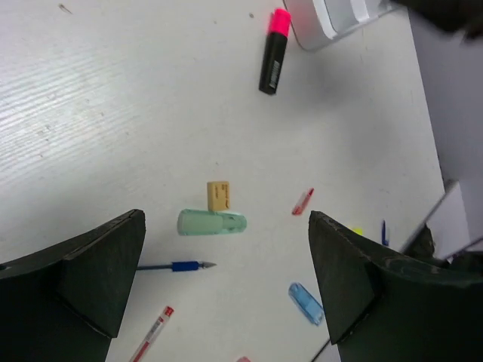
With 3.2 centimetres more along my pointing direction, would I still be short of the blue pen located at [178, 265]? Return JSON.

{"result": true}

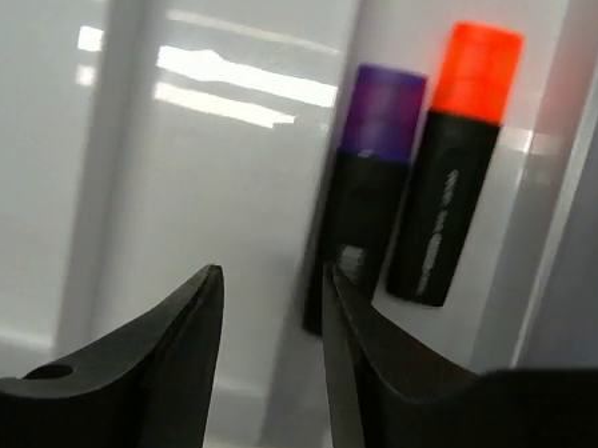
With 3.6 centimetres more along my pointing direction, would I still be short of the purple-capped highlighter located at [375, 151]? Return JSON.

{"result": true}

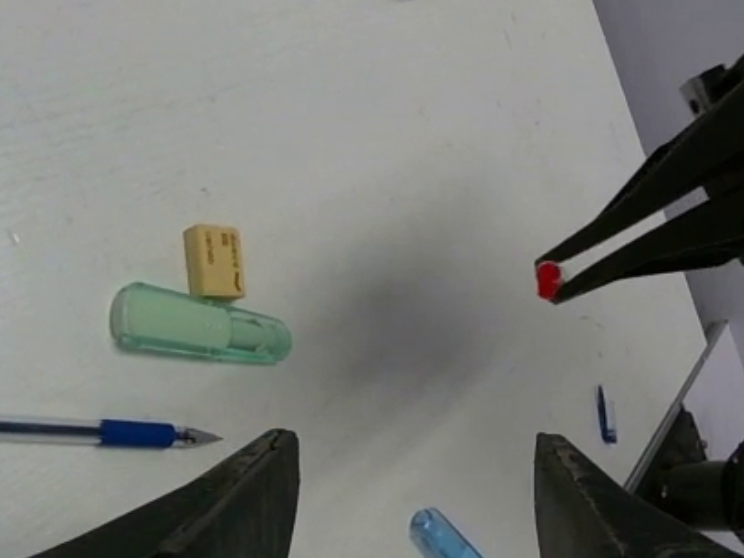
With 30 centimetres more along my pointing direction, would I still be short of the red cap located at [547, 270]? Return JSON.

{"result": false}

